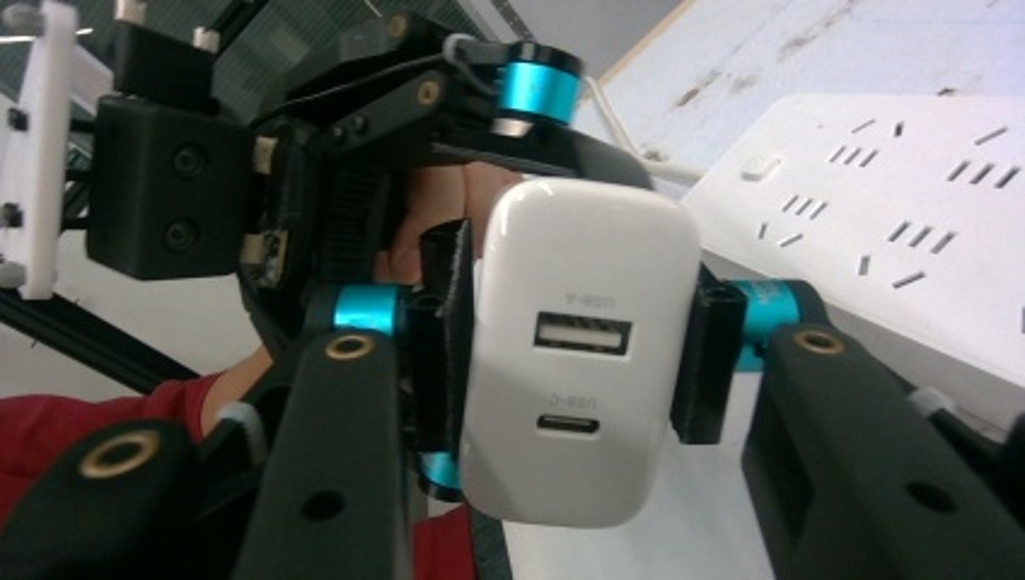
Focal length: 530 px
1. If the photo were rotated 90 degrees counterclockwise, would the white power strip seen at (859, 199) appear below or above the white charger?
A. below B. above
B. above
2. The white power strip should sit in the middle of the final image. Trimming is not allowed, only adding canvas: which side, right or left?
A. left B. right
B. right
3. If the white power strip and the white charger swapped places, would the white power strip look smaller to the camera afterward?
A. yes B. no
B. no
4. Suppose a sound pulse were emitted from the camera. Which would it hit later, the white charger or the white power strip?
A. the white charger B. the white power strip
B. the white power strip
